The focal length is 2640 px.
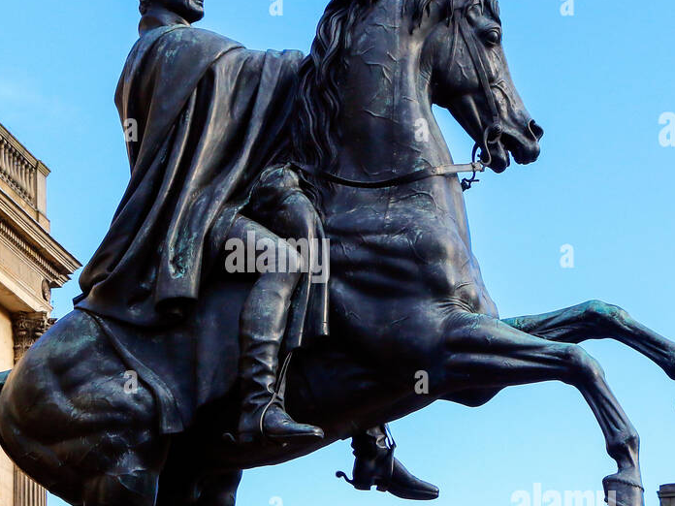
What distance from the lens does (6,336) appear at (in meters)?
40.6

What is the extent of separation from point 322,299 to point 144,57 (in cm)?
135

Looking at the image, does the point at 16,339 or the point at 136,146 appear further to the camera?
the point at 16,339

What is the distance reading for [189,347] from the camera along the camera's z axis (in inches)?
376

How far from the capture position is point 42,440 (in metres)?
9.62

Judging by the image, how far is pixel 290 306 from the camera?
935 cm

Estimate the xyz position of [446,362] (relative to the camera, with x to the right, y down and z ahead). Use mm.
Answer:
(380, 380, 9201)

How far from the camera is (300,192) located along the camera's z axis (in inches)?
376

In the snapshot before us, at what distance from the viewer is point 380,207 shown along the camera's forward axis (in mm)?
9526

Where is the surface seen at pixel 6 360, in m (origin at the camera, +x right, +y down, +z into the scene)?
(-5.06, 1.64, 40.15)

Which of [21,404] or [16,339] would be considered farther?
[16,339]

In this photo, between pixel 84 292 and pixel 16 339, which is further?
pixel 16 339

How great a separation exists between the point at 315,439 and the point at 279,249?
27.8 inches

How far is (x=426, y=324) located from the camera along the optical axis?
9.28m

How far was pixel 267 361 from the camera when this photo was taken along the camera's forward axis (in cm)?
921

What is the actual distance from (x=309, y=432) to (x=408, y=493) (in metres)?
0.96

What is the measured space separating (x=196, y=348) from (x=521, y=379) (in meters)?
1.21

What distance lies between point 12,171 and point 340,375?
106 ft

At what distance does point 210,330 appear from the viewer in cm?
950

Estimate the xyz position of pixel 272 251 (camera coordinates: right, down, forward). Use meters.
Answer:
(-0.23, -0.01, 9.39)

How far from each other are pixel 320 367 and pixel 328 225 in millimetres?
520
